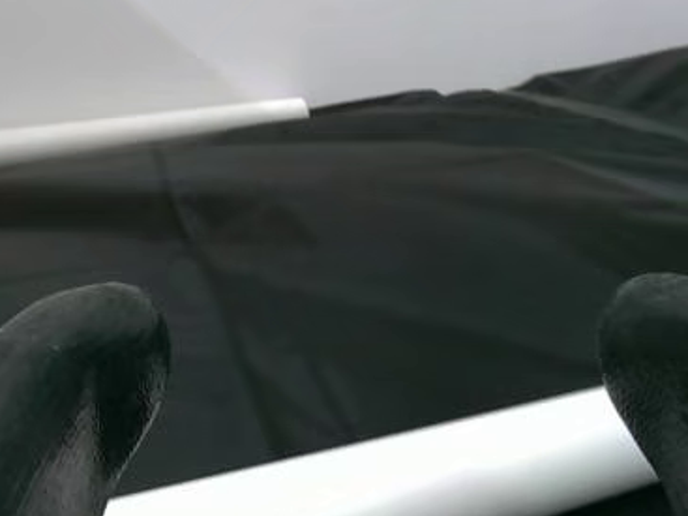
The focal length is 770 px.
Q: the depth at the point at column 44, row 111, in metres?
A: Its depth is about 0.624 metres.
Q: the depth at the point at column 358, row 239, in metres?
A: Its depth is about 0.343 metres.
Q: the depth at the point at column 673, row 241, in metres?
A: Its depth is about 0.300 metres.
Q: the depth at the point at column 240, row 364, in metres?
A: Its depth is about 0.253 metres.
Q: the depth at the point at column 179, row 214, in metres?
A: Its depth is about 0.415 metres.
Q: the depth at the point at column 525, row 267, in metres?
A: Its depth is about 0.295 metres.
